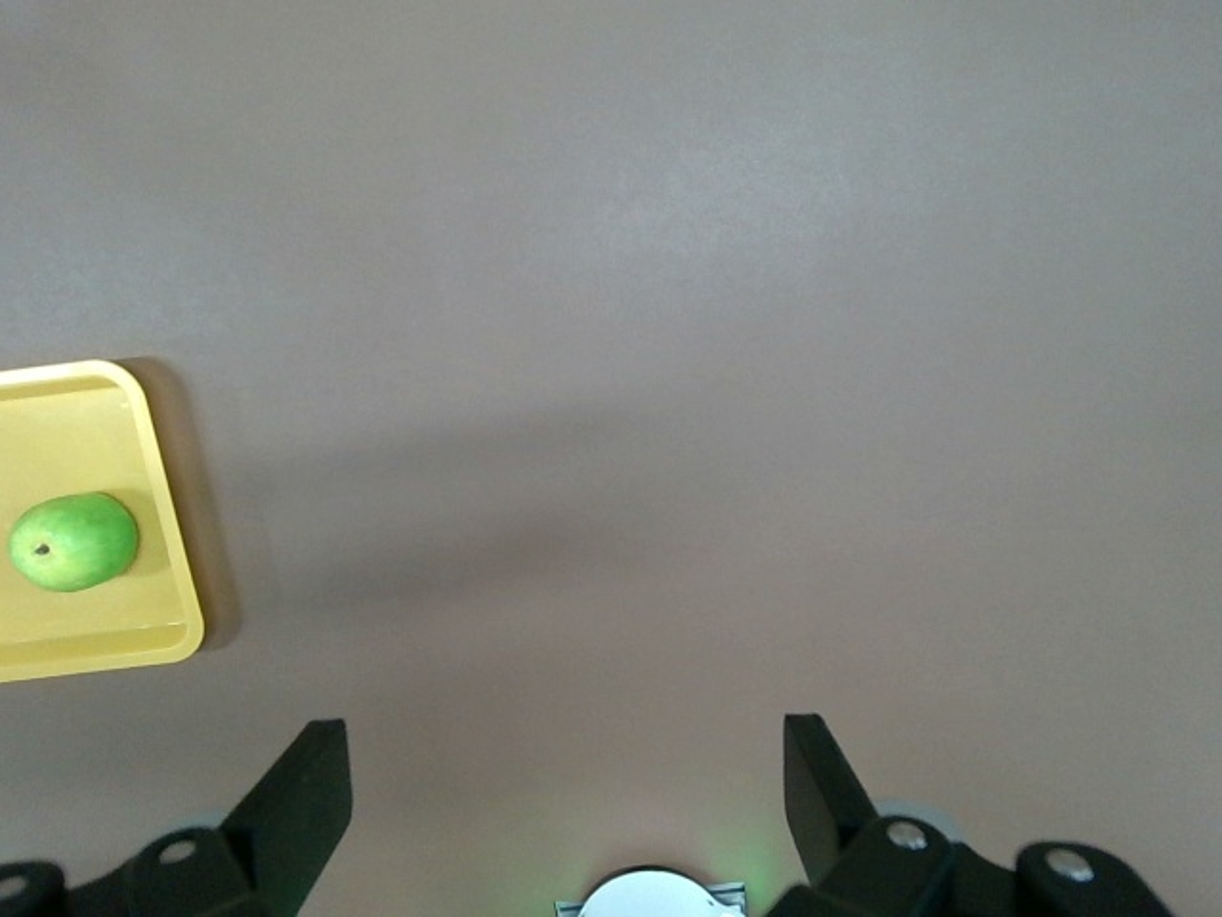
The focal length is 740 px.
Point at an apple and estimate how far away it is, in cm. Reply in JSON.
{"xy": [73, 541], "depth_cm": 57.3}
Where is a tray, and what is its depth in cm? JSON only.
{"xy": [98, 644], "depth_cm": 65.0}
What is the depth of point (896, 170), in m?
0.57
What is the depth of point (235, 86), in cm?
56.3
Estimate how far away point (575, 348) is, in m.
0.60
